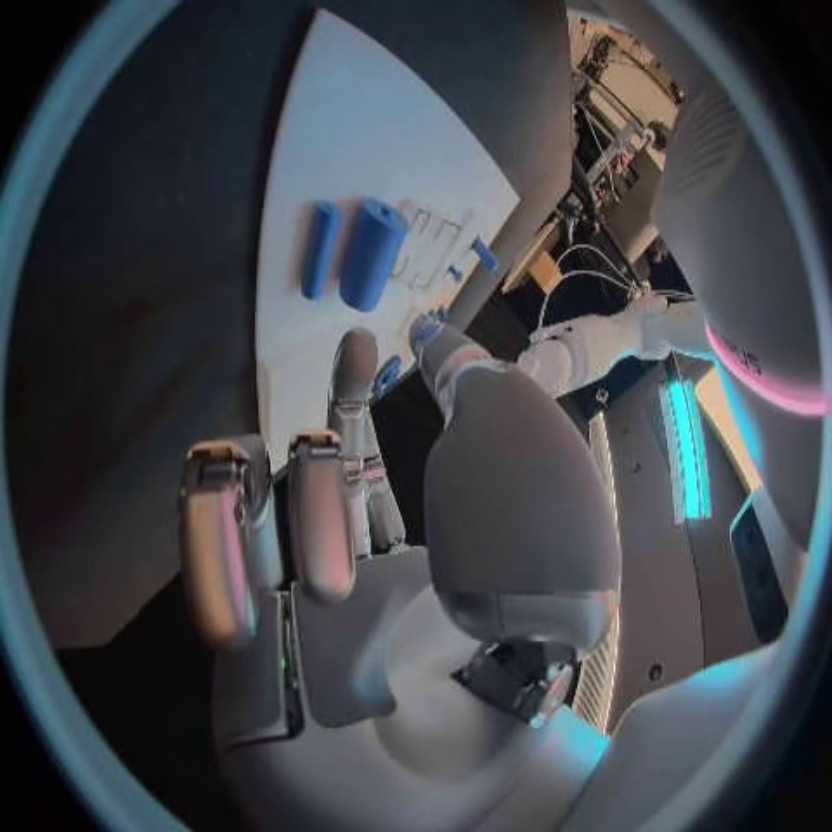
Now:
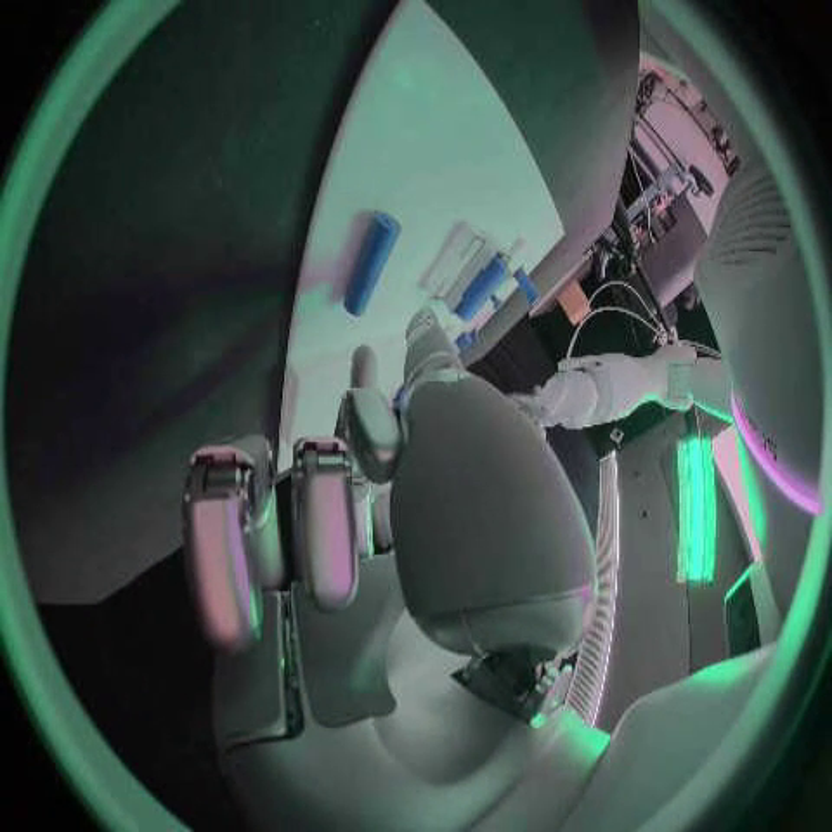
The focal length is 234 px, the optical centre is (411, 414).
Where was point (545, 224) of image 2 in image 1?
[496, 193]
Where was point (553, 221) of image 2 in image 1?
[505, 189]
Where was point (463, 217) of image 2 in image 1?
[407, 194]
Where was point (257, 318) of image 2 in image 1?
[222, 317]
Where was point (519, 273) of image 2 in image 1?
[476, 244]
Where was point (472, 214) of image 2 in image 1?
[415, 190]
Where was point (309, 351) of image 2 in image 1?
[275, 343]
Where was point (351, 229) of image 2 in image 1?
[297, 221]
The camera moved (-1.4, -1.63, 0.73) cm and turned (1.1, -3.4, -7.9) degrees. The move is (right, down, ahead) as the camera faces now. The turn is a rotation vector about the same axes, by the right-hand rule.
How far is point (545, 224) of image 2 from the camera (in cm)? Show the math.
In image 1: (496, 193)
Lens distortion: too large to triangulate
Estimated depth ≈ 23.2 cm
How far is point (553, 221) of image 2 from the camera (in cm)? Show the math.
In image 1: (505, 189)
Lens distortion: too large to triangulate
Estimated depth ≈ 24.0 cm
